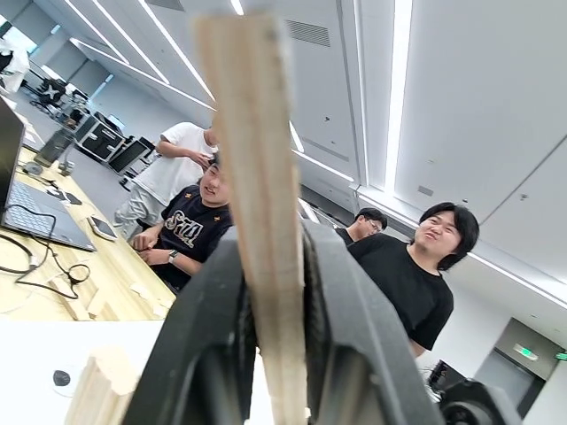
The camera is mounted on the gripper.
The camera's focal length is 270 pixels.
[INFO] distance from camera to the bar at pixel (252, 159) (cm): 4.9
[INFO] the point at (197, 190) depth (cm): 122.7
[INFO] the point at (22, 406)-the point at (226, 251) closer to camera: point at (226, 251)
[INFO] the point at (430, 289) camera range (cm): 105.6
[INFO] the point at (236, 24) distance from lens (cm): 3.9
[INFO] camera depth of the point at (76, 332) (cm): 48.1
[INFO] 3D dist the point at (197, 190) to the bar at pixel (252, 159) (cm): 124.6
[INFO] the point at (76, 242) camera range (cm): 76.7
